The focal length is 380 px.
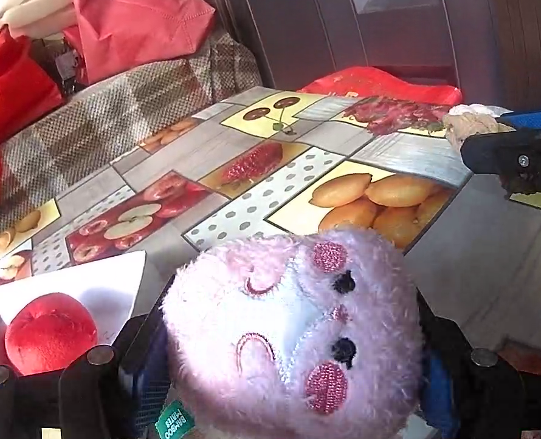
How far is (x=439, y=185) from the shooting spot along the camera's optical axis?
10.26 inches

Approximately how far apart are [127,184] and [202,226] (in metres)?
0.209

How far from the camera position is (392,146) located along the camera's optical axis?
0.330 meters

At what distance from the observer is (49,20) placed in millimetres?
613

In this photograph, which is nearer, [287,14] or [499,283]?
[499,283]

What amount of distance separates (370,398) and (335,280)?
2.9cm

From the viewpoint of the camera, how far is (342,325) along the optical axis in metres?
0.080

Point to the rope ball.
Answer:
(472, 122)

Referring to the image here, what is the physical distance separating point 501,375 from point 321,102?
1.524ft

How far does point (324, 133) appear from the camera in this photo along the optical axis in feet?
1.296

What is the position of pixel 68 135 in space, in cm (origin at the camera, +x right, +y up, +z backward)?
(-37.5, 14.9, -61.1)

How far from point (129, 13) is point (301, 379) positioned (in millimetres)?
702

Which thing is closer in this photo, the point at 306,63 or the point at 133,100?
the point at 133,100

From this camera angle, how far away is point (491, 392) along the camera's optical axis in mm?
62

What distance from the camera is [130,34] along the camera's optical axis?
1.938 ft

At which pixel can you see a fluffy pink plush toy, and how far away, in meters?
(295, 343), 0.080 meters

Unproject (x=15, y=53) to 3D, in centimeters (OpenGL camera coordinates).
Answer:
(-49.0, 30.3, -53.8)

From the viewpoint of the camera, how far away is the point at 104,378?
0.235 ft

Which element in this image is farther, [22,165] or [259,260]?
[22,165]
